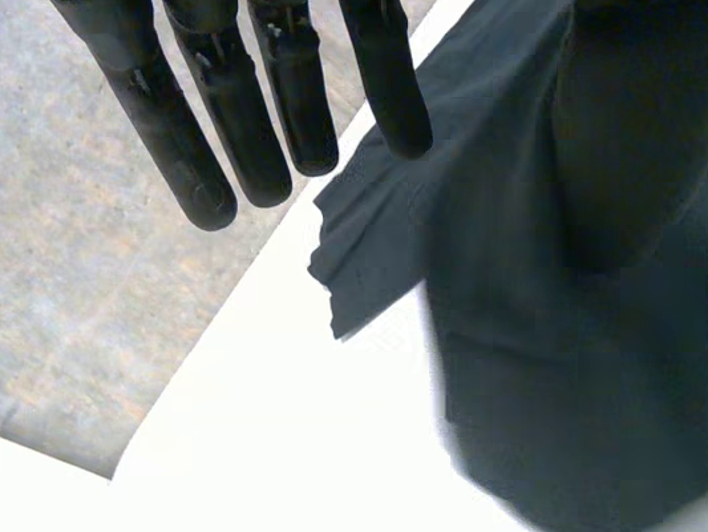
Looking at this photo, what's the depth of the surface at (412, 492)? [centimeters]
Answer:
Roughly 24.2cm from the viewpoint.
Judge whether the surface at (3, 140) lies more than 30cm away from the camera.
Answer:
yes
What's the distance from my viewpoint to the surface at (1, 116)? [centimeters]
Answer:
Roughly 56.1cm.
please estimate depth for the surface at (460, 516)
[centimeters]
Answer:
21.5cm, roughly.
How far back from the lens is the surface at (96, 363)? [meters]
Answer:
0.645m from the camera.
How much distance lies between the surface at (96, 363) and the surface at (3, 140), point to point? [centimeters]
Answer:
That's roughly 27.6cm.
